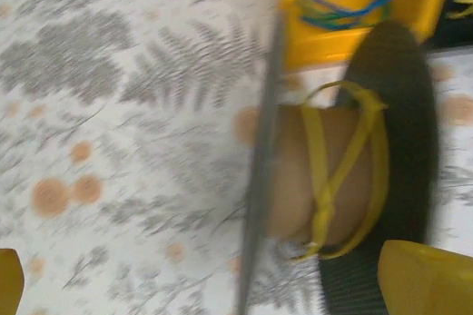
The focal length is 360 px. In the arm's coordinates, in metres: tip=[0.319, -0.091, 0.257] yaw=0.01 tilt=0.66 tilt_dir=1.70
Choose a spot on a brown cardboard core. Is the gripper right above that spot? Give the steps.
Brown cardboard core: pixel (292, 191)
Spot straight below the gripper: (221, 222)
Gap right in the picture ≈ 0.042 m
Gap up in the picture ≈ 0.022 m
Picture right, in the arm's axes = (cos(yaw), sin(yaw)) = (cos(0.01), sin(0.01)) = (1.000, 0.010)
Picture up, in the arm's axes = (-sin(yaw), cos(yaw)) = (-0.010, 1.000)
Move = gap right · picture right + gap up · picture up = 0.042 · (1.000, 0.010) + 0.022 · (-0.010, 1.000) = (0.042, 0.022) m
New position = tip + move = (0.319, -0.091) + (0.042, 0.022) = (0.361, -0.069) m
Distance to move = √(0.042² + 0.022²) = 0.047 m
Lined up (within 0.02 m)? 0.047 ≥ 0.02, so no
